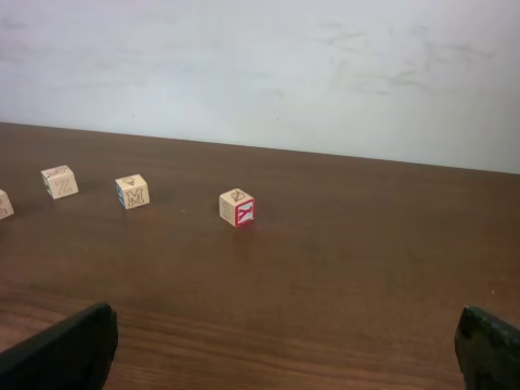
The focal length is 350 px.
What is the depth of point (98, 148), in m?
0.589
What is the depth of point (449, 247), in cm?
41.2
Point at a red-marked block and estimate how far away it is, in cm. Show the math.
Pixel: (236, 206)
Edges: (237, 189), (237, 226)
Size in pixels = 226 - 189 = 37 px
Physical size ≈ 4.6 cm
Distance from the camera = focal length × physical size / size in pixels = 350 × 4.6 / 37 = 43.5 cm
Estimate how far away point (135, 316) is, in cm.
29.8
